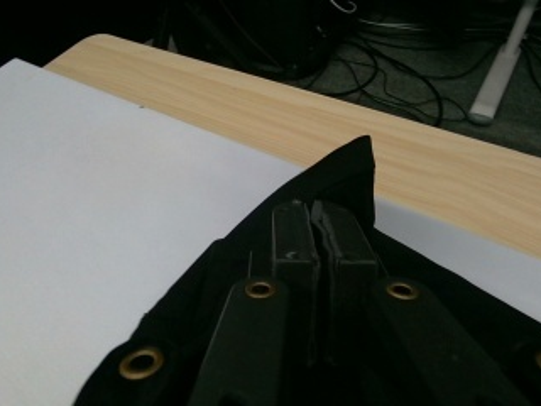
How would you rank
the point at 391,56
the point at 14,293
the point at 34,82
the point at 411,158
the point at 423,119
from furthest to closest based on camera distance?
the point at 391,56 > the point at 423,119 > the point at 34,82 > the point at 411,158 > the point at 14,293

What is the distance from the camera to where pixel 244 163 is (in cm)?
26.7

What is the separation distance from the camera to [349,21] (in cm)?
139.6

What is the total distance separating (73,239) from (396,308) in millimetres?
241

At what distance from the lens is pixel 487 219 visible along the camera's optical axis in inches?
9.39

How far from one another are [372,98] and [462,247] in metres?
1.158

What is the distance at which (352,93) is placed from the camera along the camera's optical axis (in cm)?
130.0

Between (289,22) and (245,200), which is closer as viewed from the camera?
(245,200)

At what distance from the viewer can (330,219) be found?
0.318 ft

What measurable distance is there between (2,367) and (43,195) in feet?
0.413

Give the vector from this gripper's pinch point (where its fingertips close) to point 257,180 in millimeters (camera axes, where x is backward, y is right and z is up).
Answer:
(-144, -18, 22)

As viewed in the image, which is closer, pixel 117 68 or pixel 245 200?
pixel 245 200

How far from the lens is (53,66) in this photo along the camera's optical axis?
0.423 metres

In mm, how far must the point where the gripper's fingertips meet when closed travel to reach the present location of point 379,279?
41

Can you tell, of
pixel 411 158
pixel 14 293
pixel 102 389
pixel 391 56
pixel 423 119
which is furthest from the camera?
pixel 391 56

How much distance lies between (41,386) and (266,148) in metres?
0.215

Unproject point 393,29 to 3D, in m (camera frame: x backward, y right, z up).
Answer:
(-1.480, 0.497, 0.702)

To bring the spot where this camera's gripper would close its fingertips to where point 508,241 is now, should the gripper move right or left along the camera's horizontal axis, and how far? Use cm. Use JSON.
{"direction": "right", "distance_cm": 13.9}

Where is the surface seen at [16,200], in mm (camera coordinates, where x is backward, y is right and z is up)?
(-279, -194, 2)

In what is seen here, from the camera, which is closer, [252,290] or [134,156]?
[252,290]

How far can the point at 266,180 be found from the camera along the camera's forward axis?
10.05 inches

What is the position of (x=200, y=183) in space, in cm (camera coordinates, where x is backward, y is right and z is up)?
(-26.2, -5.0, 1.4)

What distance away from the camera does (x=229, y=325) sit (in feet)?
0.201

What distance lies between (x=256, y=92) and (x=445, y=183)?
18.7cm

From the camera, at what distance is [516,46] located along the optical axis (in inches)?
48.43

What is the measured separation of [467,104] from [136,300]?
1.271 meters

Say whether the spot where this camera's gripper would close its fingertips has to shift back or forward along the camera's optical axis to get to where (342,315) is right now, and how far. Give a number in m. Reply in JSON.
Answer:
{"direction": "back", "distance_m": 0.034}
